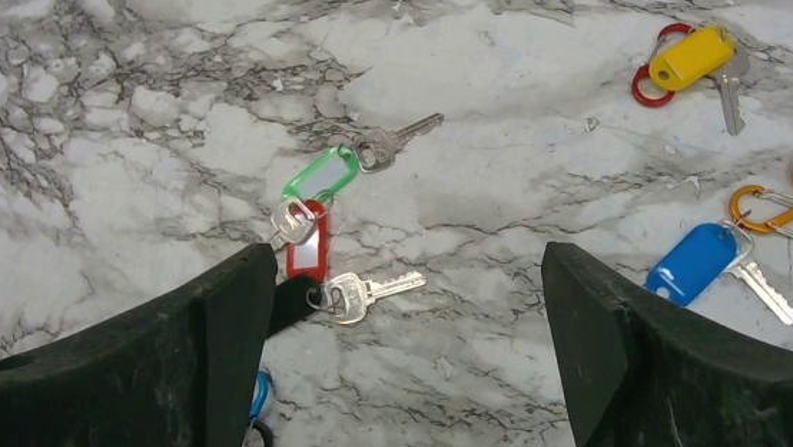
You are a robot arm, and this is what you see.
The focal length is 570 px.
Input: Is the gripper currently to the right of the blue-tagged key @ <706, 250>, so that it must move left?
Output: Nope.
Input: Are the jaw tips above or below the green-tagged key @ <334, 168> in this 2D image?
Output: Below.
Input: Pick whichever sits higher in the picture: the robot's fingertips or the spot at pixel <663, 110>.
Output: The spot at pixel <663, 110>.
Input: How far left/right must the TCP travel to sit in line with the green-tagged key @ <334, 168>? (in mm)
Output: 46mm to the left.
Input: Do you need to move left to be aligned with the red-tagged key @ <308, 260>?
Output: Yep.
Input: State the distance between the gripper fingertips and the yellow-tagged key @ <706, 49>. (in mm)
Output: Roughly 220mm.
